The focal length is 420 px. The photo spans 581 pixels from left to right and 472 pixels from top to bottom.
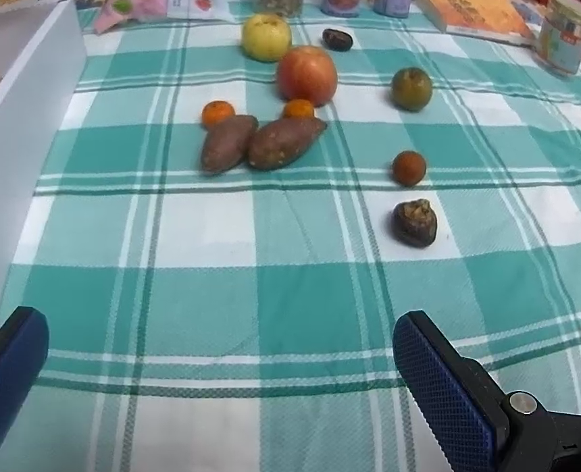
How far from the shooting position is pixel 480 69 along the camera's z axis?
0.539 meters

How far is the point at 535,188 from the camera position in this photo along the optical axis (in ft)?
1.284

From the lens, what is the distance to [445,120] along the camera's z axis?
1.473ft

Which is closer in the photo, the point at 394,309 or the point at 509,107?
the point at 394,309

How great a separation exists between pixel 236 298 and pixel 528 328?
0.761 feet

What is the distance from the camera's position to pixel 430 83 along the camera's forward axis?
1.408ft

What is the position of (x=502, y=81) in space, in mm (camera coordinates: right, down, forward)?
(320, -213, 527)

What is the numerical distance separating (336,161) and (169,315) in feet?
0.686

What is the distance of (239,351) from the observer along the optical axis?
267 millimetres

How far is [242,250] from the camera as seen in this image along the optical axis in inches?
12.50

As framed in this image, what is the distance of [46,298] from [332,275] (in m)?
0.216

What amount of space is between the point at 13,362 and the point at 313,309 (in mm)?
225

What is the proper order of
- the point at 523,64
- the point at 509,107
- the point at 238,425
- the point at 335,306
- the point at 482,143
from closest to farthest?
the point at 238,425
the point at 335,306
the point at 482,143
the point at 509,107
the point at 523,64

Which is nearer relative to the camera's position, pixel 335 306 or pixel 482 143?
pixel 335 306

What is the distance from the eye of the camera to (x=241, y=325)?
0.914 feet

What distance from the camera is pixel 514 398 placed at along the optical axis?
0.253 ft

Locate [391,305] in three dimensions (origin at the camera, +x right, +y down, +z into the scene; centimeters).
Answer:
(7.5, 5.1, 29.7)
